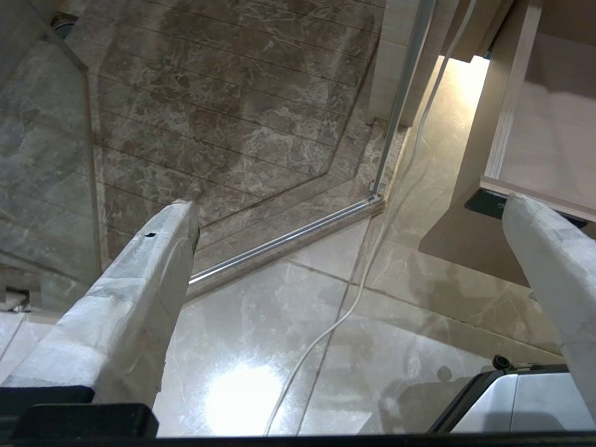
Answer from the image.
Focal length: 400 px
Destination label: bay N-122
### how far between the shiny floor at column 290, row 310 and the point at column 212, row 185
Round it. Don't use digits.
Twenty-six centimetres.

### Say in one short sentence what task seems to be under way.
The gripper seems to be opening or closing a drawer.

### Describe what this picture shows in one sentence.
Two pale, wrapped gripper fingers reach over a glossy tiled floor, with a glass-sided enclosure on the left, an open drawer on the right and a white cable running across the floor.

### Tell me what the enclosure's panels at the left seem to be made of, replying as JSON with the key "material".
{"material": "glass"}

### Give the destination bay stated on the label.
Bay N-122

